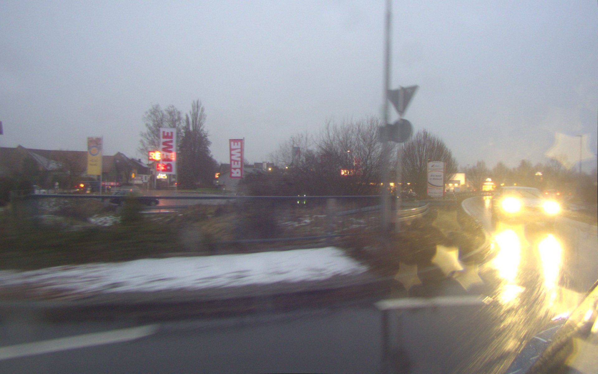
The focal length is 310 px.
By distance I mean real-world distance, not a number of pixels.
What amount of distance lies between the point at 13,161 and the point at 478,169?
9753 cm

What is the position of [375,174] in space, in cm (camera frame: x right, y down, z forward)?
(529, -59, 2034)

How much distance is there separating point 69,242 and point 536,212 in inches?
600

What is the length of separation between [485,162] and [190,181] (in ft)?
211

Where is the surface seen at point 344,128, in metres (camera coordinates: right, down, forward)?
(3.49, -3.70, 21.72)

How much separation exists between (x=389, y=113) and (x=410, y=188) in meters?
18.3

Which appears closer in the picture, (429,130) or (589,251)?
(589,251)

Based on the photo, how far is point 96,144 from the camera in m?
33.9

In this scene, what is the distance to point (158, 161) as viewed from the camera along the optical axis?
27.7 metres

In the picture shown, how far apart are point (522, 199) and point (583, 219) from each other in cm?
306

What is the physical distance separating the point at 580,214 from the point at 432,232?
14.5 m

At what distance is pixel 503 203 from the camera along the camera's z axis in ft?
44.4

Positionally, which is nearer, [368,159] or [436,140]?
[368,159]

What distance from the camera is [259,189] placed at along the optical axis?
9734 millimetres

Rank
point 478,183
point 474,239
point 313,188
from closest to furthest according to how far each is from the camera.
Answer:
point 474,239
point 313,188
point 478,183

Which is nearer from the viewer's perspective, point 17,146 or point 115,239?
point 115,239

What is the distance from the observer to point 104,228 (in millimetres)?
5910

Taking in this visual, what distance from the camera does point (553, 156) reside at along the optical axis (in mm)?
18872

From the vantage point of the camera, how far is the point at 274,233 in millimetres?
10159

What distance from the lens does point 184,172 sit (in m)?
72.9

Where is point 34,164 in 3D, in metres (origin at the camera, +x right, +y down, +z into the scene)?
(-58.08, -4.03, 68.85)

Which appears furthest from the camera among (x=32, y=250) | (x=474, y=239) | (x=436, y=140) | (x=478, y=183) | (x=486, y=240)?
(x=478, y=183)

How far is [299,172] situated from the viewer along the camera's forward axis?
21.8 metres
